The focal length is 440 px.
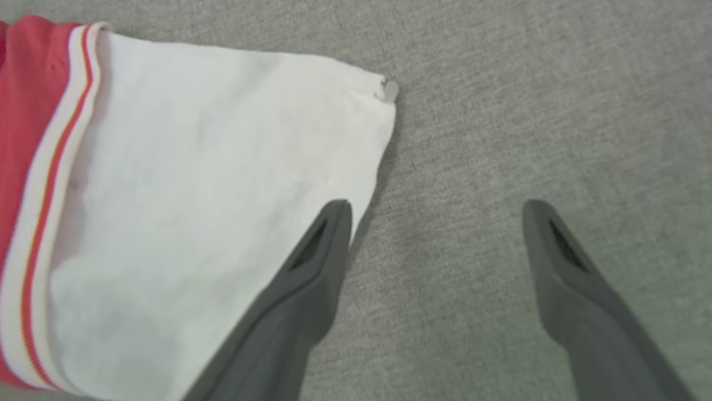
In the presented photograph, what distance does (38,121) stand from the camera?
0.173 m

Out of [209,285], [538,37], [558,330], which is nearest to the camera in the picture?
[558,330]

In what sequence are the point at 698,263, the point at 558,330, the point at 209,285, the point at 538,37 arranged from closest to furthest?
1. the point at 558,330
2. the point at 698,263
3. the point at 538,37
4. the point at 209,285

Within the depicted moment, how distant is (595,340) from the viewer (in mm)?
68

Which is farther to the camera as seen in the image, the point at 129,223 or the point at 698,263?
the point at 129,223

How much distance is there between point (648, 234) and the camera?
11.0cm

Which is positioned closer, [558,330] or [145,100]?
[558,330]

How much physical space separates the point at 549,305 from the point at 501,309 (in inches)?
1.69

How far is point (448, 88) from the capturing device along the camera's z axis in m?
0.137

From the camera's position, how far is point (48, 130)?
170mm

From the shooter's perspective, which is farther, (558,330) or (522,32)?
(522,32)

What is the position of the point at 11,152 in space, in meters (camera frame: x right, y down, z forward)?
(-0.122, -0.017, 0.171)

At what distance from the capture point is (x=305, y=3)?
0.160 m

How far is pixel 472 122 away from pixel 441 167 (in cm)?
1.8

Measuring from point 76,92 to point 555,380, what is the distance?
19.1cm

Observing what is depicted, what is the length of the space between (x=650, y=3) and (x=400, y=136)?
8.8 centimetres

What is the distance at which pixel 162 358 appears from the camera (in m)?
0.150

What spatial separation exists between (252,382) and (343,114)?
0.307ft

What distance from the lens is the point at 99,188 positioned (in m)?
0.166

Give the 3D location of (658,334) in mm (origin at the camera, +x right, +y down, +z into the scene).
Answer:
(83, 37, 107)

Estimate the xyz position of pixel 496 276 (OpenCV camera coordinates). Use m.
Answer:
(0.042, 0.023, 0.125)

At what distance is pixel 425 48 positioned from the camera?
0.141 meters

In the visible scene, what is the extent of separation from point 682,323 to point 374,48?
0.127 metres
